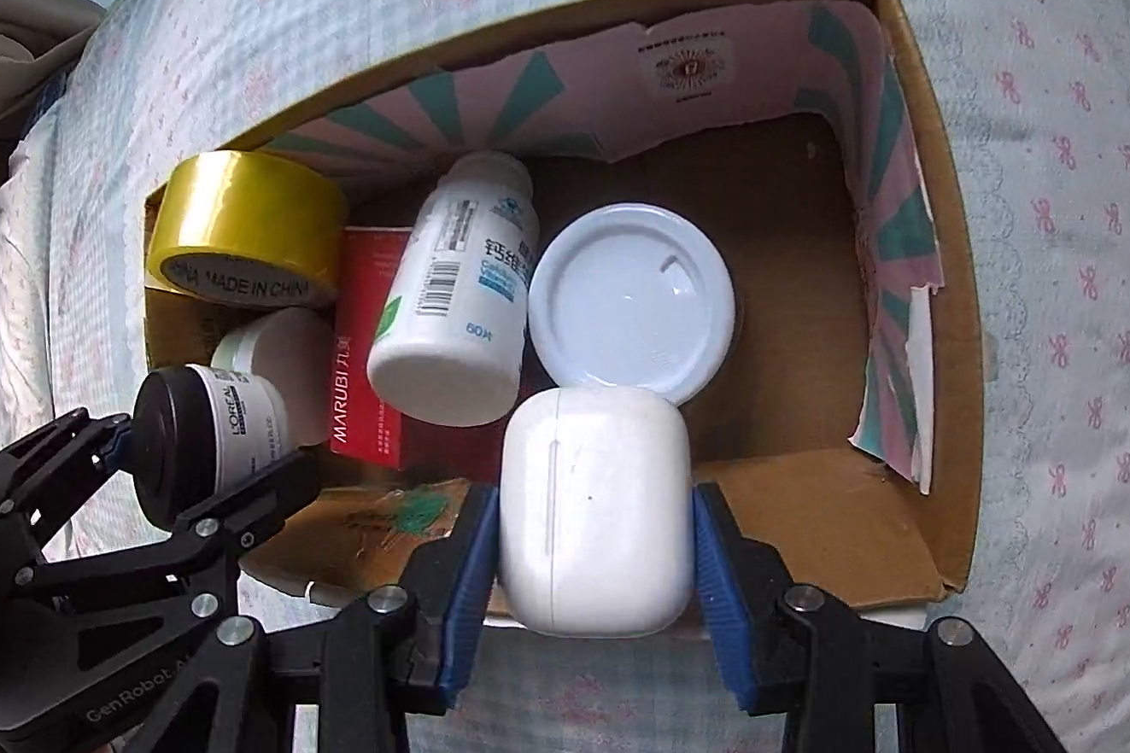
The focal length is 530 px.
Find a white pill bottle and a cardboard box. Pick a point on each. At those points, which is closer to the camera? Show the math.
White pill bottle: at (444, 358), depth ~ 14.7 cm
Cardboard box: at (767, 189), depth ~ 19.3 cm
Depths: 14.7 < 19.3
Closer to the camera: white pill bottle
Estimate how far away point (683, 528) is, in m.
0.109
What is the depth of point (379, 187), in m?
0.227
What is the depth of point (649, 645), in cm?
23.0
